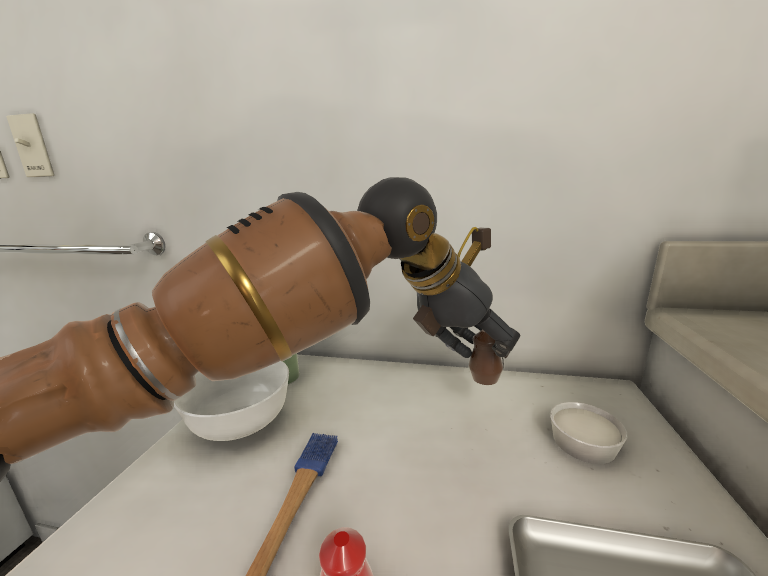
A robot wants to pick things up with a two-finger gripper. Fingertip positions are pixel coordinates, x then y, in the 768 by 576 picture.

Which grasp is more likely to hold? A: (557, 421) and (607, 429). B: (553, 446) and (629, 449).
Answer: B

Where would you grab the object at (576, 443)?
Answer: [[545, 433], [627, 458]]

